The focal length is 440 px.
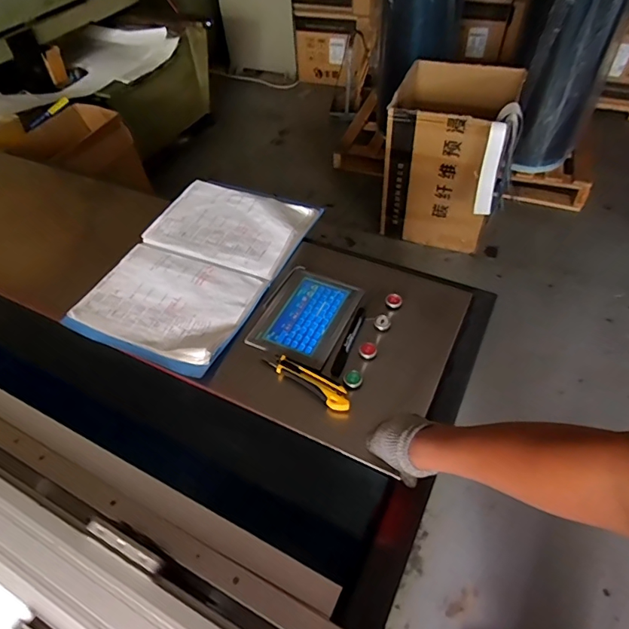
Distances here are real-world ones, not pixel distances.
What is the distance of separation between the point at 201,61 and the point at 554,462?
276.1 centimetres

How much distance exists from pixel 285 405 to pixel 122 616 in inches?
13.20

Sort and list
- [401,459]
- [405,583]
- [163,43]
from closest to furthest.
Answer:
[401,459] → [405,583] → [163,43]

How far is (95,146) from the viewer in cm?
180.7

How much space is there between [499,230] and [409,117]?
2.033ft

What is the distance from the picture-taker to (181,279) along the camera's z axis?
33.36 inches

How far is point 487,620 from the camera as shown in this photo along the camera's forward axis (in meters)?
1.118

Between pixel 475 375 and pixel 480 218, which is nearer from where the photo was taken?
pixel 475 375

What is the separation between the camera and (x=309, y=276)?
847mm

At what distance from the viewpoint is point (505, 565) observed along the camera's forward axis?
117.8 centimetres

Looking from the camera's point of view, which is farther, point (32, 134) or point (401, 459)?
point (32, 134)

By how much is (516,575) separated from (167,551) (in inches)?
41.52

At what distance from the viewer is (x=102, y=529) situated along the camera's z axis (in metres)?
0.476

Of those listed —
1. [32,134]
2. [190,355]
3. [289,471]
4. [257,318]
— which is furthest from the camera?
[32,134]

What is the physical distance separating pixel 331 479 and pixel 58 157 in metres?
1.776

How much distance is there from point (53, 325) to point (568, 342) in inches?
61.73

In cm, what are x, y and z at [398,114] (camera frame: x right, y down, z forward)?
(30.1, -71.2, 159.5)

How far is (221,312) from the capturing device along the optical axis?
794 millimetres

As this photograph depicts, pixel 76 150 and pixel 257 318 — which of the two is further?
pixel 76 150

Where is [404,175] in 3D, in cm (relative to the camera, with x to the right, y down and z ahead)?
(34.8, -54.2, 174.0)

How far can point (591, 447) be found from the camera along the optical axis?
33.7 cm

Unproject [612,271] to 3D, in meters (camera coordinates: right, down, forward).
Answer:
(1.169, -0.168, 1.762)

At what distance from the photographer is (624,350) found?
153.5 cm
